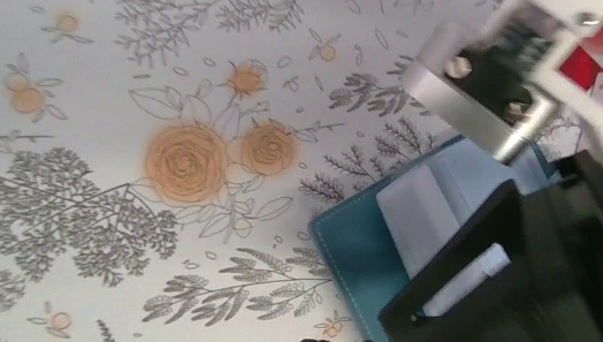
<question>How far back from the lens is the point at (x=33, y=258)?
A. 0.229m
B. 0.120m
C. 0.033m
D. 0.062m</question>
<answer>A.</answer>
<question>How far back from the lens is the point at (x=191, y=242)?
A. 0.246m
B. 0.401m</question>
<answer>A.</answer>
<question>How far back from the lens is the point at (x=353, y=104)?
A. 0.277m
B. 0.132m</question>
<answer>A.</answer>
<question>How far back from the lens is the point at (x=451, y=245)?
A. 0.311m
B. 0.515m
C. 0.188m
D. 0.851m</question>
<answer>C.</answer>
